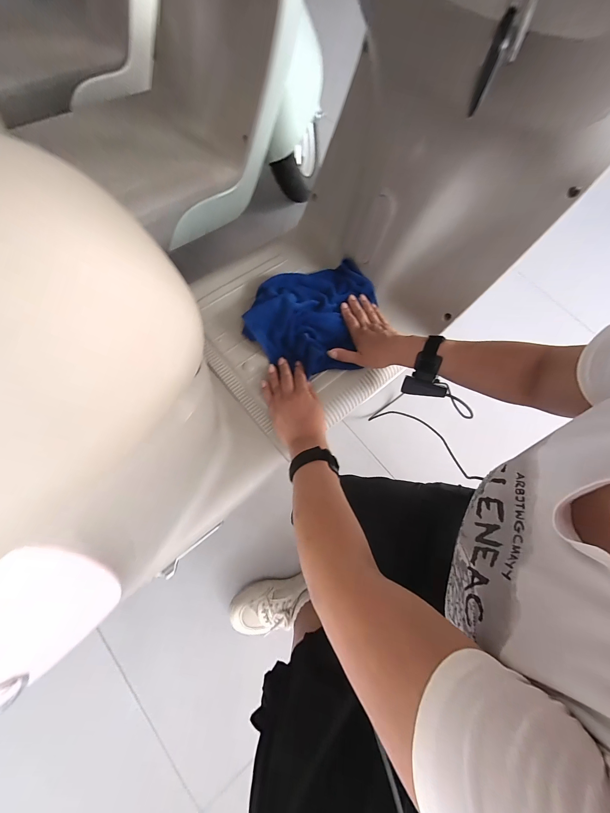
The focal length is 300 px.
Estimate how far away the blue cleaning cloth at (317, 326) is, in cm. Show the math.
Endpoints: (252, 303), (376, 303)
Actual size ≈ 22.9 cm
Size in the image = 376 - 252 = 124 px
Distance from the camera = focal length × actual size / size in the image = 300 × 22.9 / 124 = 55.4 cm
